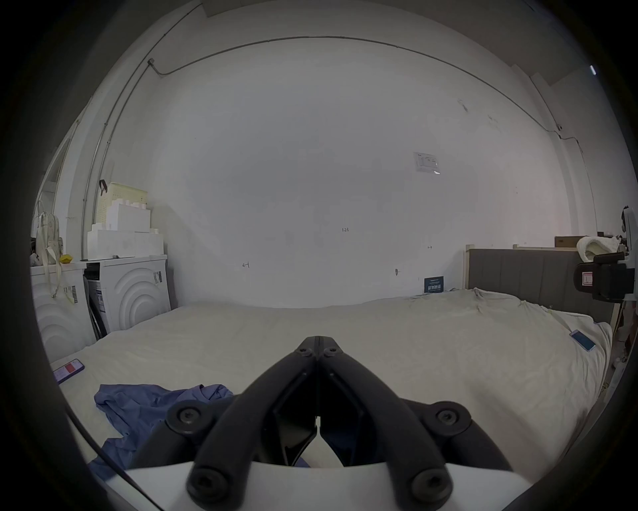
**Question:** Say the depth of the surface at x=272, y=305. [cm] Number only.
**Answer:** 116.3

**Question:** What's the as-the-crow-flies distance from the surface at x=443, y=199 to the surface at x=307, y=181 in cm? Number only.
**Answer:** 100.2

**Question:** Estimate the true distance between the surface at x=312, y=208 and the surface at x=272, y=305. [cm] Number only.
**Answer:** 67.1

